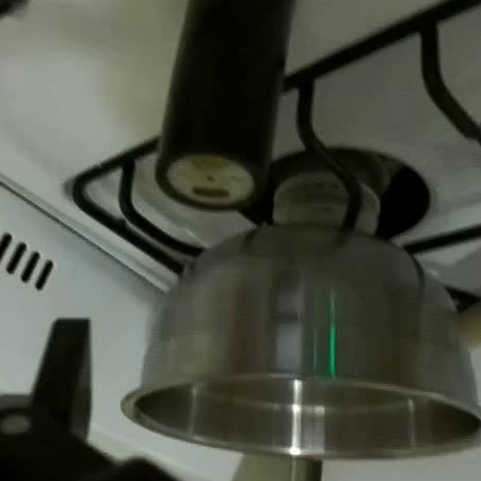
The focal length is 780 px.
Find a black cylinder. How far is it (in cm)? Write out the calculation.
Pixel: (236, 30)
Edges: (174, 70), (280, 87)
Span in the image = √((280 - 174)² + (87 - 70)²) = 107 px
Real span ≈ 3.7 cm
Distance from the camera = focal length · real span / span in the image = 780 · 3.7 / 107 = 27.0 cm
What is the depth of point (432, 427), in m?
0.378
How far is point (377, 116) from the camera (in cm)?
36.7
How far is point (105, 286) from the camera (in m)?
0.495
